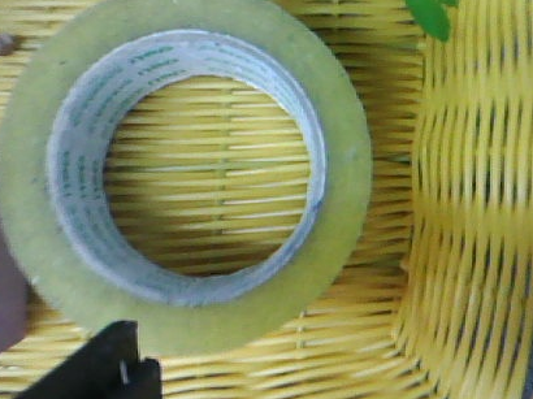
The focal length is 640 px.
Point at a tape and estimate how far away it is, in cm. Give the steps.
Position in the image: (155, 37)
Edges: (11, 100), (359, 235)
Size in pixels = √((359 − 11)² + (235 − 100)²) = 373 px
Physical size ≈ 11.1 cm
Distance from the camera = focal length × physical size ÷ size in pixels = 640 × 11.1 ÷ 373 = 19.0 cm
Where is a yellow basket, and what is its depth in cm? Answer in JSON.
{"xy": [385, 391], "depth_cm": 22.6}
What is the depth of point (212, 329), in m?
0.190
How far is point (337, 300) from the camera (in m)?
0.242
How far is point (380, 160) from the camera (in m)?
0.249
